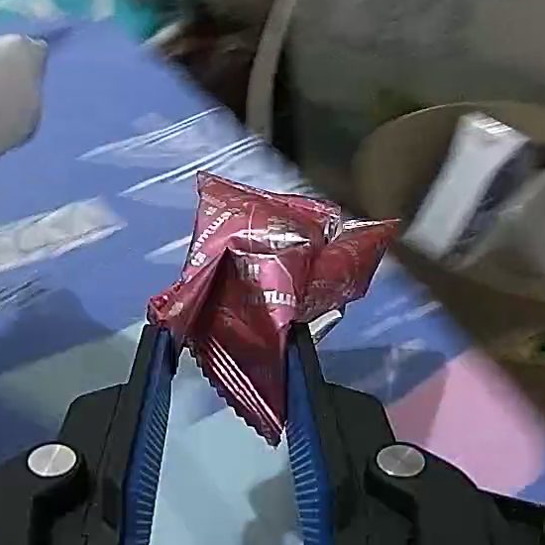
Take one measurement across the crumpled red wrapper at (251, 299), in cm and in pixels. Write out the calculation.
True size ≈ 5.1 cm
Opposite edges: (210, 383), (302, 195)
Apparent size = sqrt((302 - 210)^2 + (383 - 195)^2) = 209 px
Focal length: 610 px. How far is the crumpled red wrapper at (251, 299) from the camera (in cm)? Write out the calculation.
Depth = focal length * true size / apparent size = 610 * 5.1 / 209 = 14.9 cm
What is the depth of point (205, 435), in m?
0.176
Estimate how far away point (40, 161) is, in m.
0.350
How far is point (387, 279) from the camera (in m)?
0.225
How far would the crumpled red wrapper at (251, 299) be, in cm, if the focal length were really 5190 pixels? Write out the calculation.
Depth = focal length * true size / apparent size = 5190 * 5.1 / 209 = 126.6 cm
